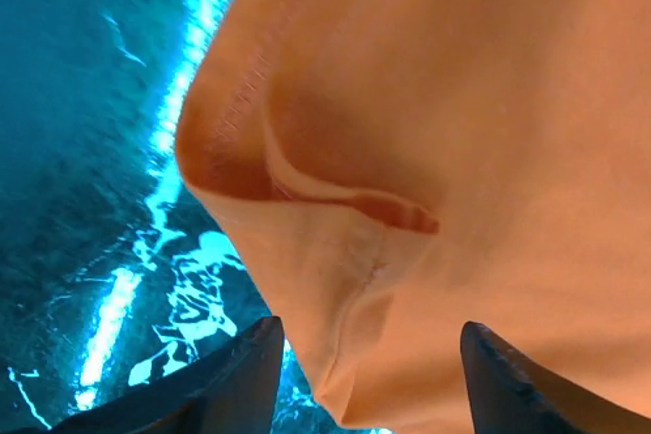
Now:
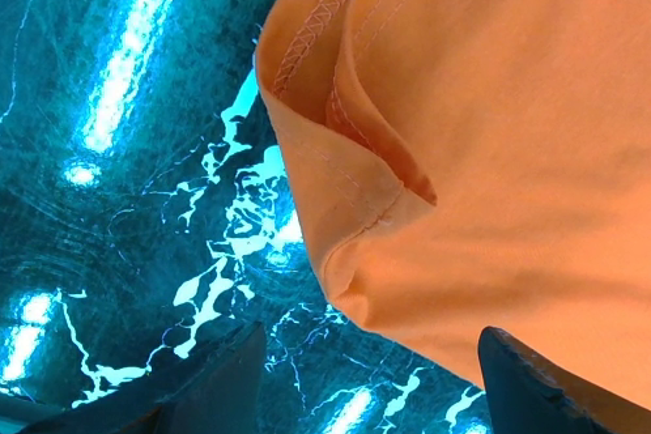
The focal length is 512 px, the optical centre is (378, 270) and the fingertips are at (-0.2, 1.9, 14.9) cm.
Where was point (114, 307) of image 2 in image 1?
[69, 386]
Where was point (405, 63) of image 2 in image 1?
[355, 142]
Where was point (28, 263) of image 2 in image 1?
out of view
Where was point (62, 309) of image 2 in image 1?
[17, 386]
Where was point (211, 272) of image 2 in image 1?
[162, 355]
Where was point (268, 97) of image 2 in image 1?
[196, 190]
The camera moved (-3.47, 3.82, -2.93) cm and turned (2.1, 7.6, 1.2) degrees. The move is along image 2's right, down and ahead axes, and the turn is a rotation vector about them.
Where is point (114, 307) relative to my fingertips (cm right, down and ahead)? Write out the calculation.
In image 1: (69, 386)
Lens distortion: small
Corrected for the turn = (69, 386) rotated by (-2.1, -7.6, -1.2) degrees = (-33, 426)
Shift in x = -33 - 114 = -147 px
Pixels from centre = -33 - 378 = -411 px
Depth = (focal length × move right - pixels from centre × move ahead) / shift = (512 × (-3.47) - (-411) × (-2.93)) / (-147) = (-1776.64 - 1204.23) / (-147) = -2980.87 / (-147) = 20.3 cm
Right of the camera = (x - centre x) × depth / focal length = (114 - 378) × 20.3 / 512 = -10.5 cm
Down from the camera = (y - centre y) × depth / focal length = (307 - 270) × 20.3 / 512 = 1.5 cm
From the fingertips = (right, down, depth) - fingertips = (-10.5, 1.5, 20.3) - (-0.2, 1.9, 14.9) = (-10.3, -0.4, 5.4) cm
Between the fingers? no
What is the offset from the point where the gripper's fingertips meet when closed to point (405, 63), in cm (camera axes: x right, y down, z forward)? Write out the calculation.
In image 1: (355, 142)
Lens distortion: small
Corrected for the turn = (355, 142) rotated by (-2.1, -7.6, -1.2) degrees = (284, 161)
Shift in x = 284 - 405 = -121 px
Pixels from centre = 284 - 378 = -94 px
Depth = (focal length × move right - pixels from centre × move ahead) / shift = (512 × (-3.47) - (-94) × (-2.93)) / (-121) = (-1776.64 - 275.42) / (-121) = -2052.06 / (-121) = 17.0 cm
Right of the camera = (x - centre x) × depth / focal length = (405 - 378) × 17.0 / 512 = 0.9 cm
Down from the camera = (y - centre y) × depth / focal length = (63 - 270) × 17.0 / 512 = -6.9 cm
From the fingertips = (right, down, depth) - fingertips = (0.9, -6.9, 17.0) - (-0.2, 1.9, 14.9) = (1.1, -8.8, 2.1) cm
Between the fingers? no
